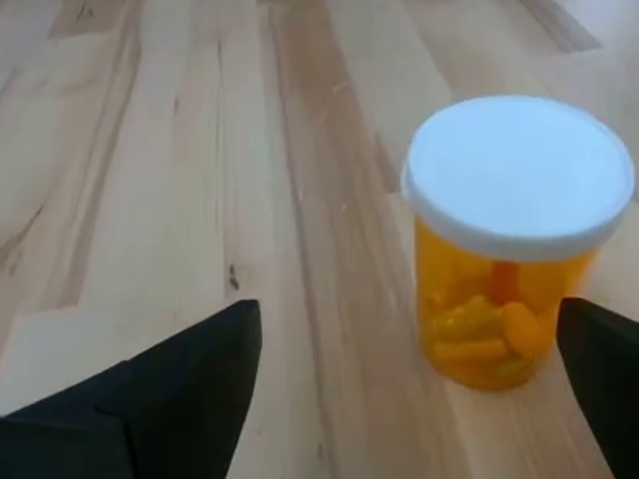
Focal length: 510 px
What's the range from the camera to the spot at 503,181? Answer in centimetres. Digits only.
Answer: 9.3
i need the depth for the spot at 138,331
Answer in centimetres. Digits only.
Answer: 16.3
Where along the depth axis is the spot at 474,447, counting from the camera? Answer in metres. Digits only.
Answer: 0.124
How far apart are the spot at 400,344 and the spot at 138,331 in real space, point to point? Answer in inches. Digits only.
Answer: 3.2
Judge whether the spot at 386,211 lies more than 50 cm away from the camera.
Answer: no
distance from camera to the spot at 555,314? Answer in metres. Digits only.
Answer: 0.109
